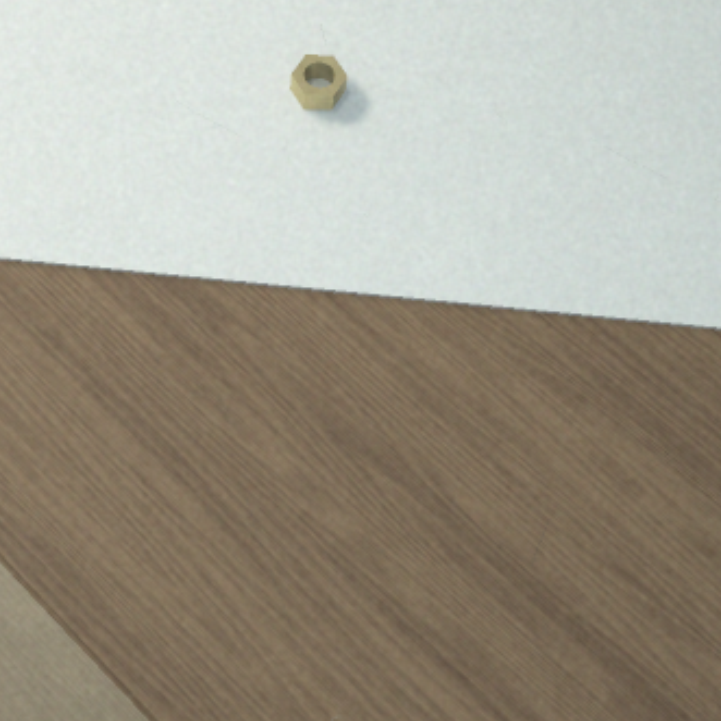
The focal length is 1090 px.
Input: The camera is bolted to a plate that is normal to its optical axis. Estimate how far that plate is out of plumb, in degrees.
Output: Approx. 68°
